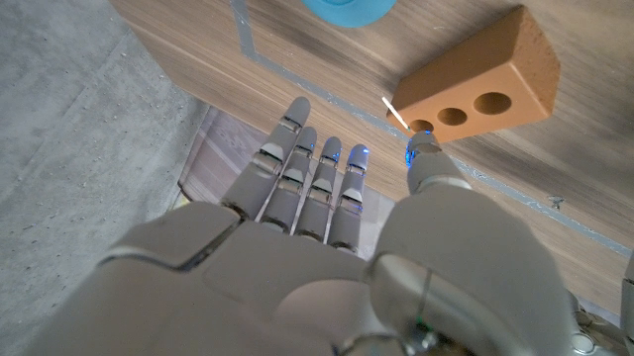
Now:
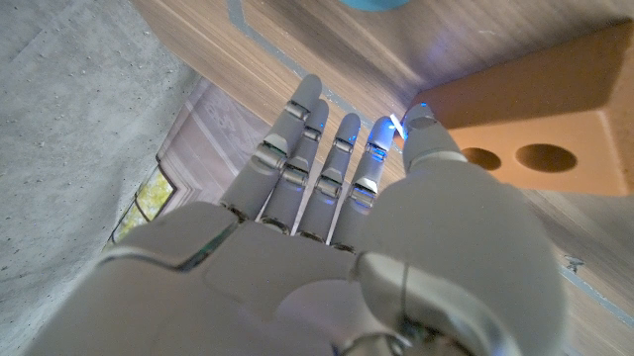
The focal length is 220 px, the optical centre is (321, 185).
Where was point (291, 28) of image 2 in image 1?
[295, 49]
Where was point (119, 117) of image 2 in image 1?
[142, 153]
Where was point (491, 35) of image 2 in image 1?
[442, 29]
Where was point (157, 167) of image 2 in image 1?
[179, 193]
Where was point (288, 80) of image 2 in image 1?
[293, 92]
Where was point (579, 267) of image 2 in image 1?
[560, 204]
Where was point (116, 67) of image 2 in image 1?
[139, 109]
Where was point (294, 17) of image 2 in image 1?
[297, 41]
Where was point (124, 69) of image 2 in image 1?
[145, 110]
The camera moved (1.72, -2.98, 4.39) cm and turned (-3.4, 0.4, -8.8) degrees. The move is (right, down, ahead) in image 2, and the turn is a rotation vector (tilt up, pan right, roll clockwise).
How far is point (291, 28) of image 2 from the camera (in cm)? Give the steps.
Match in image 1: (295, 49)
Lens distortion: small, but non-square pixels can throw off triangulation
Estimated depth ≈ 18.4 cm
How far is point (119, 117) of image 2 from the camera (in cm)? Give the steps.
Match in image 1: (142, 153)
Lens distortion: small
With the camera's turn undone = (142, 153) rotated by (3.4, -0.4, 8.8) degrees = (145, 112)
Disparity in x = 145 − 119 = 26 px
Pixels from centre = 145 − 321 = -176 px
Depth = (focal length × move right − pixels from centre × move ahead) / disparity = (220 × 1.72 − (-176) × 4.39) / 26 = (378.4 − (-772.64)) / 26 = 1151.04 / 26 = 44.3 cm
